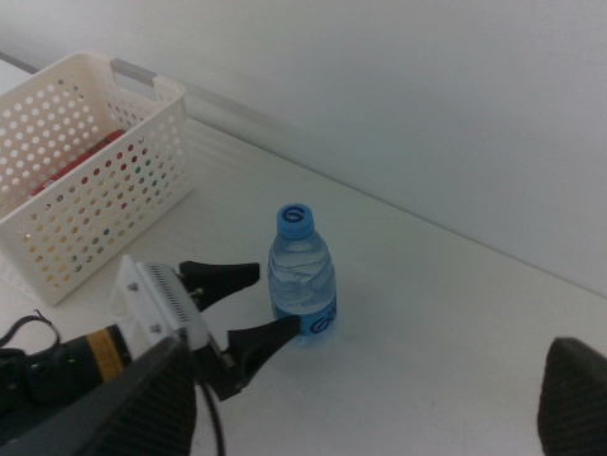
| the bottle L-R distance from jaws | left by 4 centimeters |
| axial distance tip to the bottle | 37 centimeters |
